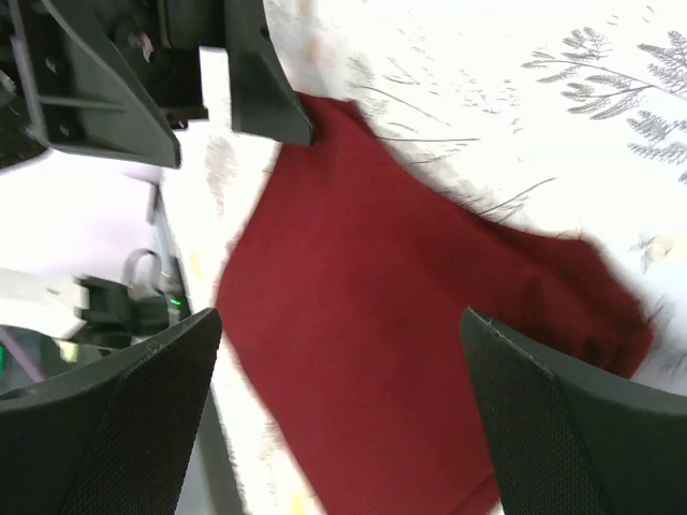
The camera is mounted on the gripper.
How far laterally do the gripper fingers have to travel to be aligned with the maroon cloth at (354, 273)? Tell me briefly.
Looks like 0.7 cm right.
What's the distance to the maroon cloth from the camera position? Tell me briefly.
The maroon cloth sits about 23.2 cm away.
